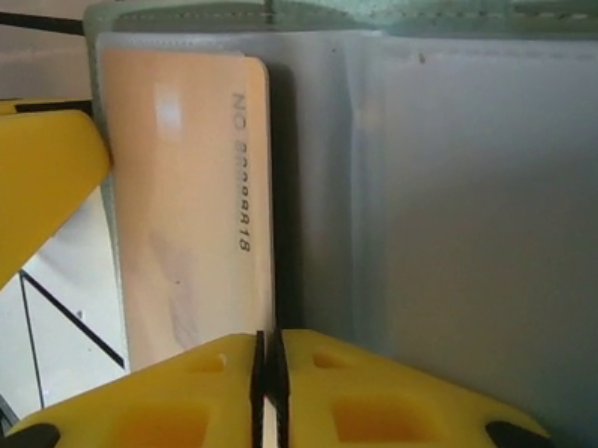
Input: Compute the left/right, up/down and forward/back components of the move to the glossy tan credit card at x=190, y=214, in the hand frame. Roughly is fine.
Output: left: 1 centimeter / up: 1 centimeter / forward: 3 centimeters
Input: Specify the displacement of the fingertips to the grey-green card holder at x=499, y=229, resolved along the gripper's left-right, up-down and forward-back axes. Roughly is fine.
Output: right: 2 centimeters / up: 4 centimeters / back: 2 centimeters
